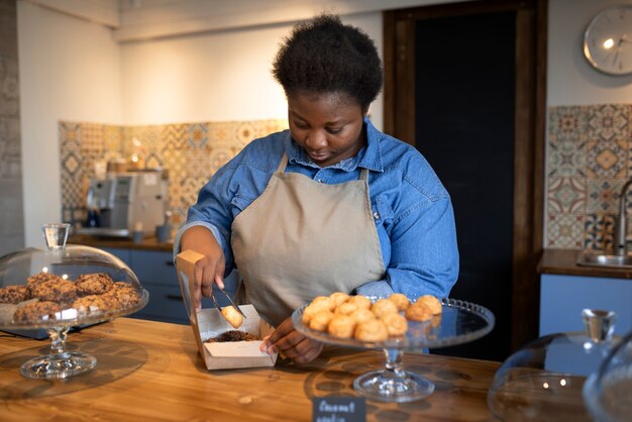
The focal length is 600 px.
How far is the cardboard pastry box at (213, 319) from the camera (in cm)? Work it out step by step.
Endpoints: (194, 251), (232, 369)
Actual span: about 27.1 cm
Span in the image = sqrt((232 - 194)^2 + (369 - 251)^2) = 124 px
Distance = focal length * actual span / span in the image = 600 * 27.1 / 124 = 131.1 cm
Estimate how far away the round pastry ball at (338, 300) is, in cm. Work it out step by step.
Endpoints: (331, 302), (348, 294)
Actual span: about 3.8 cm
Span in the image = sqrt((348 - 331)^2 + (302 - 294)^2) = 19 px
Distance = focal length * actual span / span in the image = 600 * 3.8 / 19 = 120.0 cm
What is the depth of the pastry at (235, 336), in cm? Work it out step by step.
Endpoints: (206, 339), (258, 337)
Actual span: about 11.8 cm
Span in the image = sqrt((258 - 206)^2 + (339 - 337)^2) = 52 px
Distance = focal length * actual span / span in the image = 600 * 11.8 / 52 = 136.2 cm
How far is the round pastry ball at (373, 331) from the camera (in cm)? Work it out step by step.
Endpoints: (353, 333), (388, 333)
Actual span: about 5.9 cm
Span in the image = 388 - 353 = 35 px
Distance = focal length * actual span / span in the image = 600 * 5.9 / 35 = 101.1 cm
